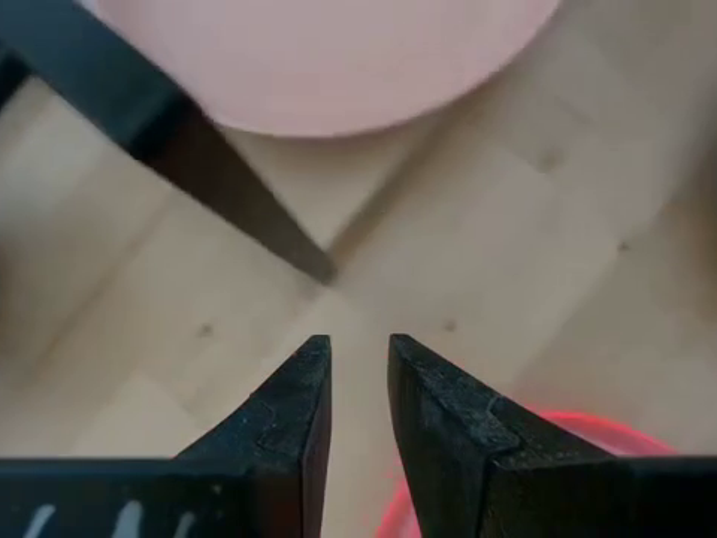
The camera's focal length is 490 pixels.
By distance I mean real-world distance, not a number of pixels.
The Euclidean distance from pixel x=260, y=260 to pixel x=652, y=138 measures 0.188 meters.
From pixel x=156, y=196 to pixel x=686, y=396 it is 0.261 meters.
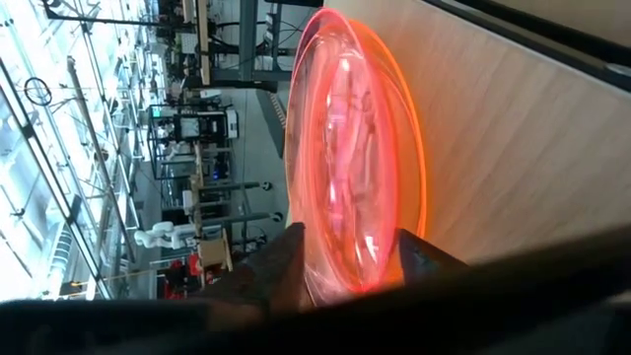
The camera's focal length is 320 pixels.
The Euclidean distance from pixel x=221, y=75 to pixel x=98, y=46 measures 2.384 meters.
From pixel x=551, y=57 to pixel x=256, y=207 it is 4.172 meters.
